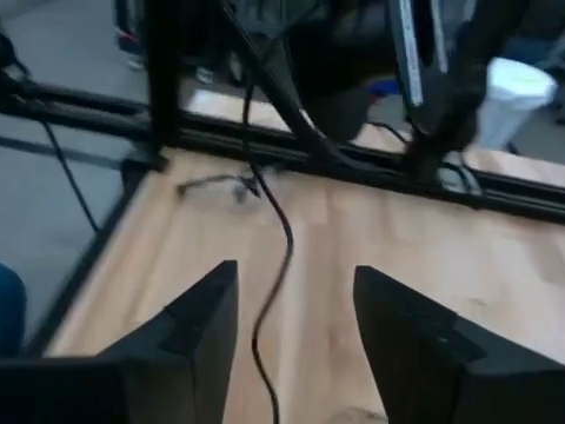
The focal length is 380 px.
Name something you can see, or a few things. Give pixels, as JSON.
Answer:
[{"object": "strand", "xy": [279, 277]}]

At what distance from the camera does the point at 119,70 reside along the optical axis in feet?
7.300

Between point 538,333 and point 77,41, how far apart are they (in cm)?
283.9

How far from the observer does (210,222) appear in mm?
431

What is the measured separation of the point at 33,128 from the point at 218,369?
6.567ft

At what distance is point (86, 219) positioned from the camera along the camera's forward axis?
1.347 m

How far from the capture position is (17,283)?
49.0 cm

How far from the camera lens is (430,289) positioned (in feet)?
1.380

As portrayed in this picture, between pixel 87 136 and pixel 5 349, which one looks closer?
pixel 5 349

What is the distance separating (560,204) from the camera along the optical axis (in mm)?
590

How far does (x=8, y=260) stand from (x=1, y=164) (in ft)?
1.732

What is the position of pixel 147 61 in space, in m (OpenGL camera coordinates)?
(-0.160, 0.178, -0.444)

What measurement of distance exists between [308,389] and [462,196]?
360 millimetres

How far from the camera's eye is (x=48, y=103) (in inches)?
20.60

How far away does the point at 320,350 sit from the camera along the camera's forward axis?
0.340m

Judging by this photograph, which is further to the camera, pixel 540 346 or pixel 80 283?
pixel 540 346

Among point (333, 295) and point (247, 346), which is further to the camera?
point (333, 295)

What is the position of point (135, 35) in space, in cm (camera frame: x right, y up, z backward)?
(-87.1, 104.4, -221.2)
